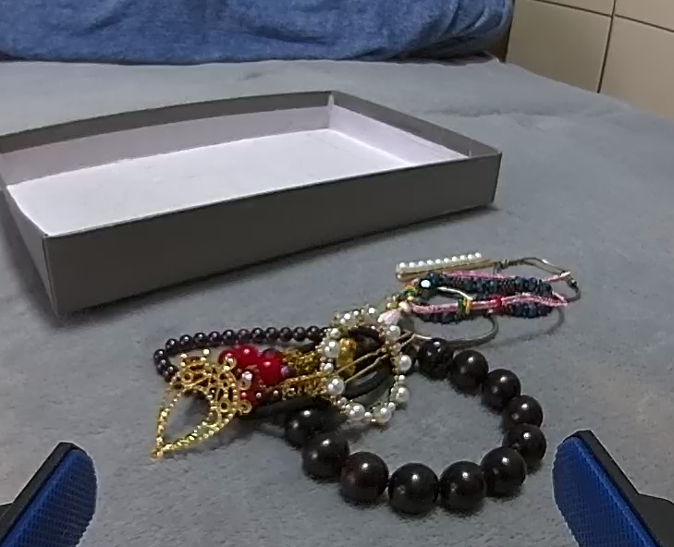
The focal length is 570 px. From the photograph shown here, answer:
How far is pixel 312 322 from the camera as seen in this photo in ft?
0.783

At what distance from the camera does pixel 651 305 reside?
0.278 m

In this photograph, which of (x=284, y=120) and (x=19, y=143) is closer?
(x=19, y=143)

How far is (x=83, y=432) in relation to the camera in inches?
6.56

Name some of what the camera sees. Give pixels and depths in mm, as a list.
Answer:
- grey box (271, 222): 266 mm

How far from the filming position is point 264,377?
0.186 metres

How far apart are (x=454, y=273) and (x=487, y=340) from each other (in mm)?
57

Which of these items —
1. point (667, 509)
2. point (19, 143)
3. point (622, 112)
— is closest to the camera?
point (667, 509)

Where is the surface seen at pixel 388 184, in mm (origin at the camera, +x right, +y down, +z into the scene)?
(28, -48, 306)

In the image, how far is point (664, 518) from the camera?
75mm

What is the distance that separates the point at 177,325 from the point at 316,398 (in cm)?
7.6

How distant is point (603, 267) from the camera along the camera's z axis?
0.317 meters

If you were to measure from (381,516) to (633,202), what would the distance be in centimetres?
39.8

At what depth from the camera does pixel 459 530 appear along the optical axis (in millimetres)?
147

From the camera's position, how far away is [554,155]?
0.543 meters

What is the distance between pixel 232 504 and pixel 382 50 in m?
1.040

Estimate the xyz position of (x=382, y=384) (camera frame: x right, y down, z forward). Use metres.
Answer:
(0.016, 0.040, 0.201)

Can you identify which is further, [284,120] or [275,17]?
[275,17]
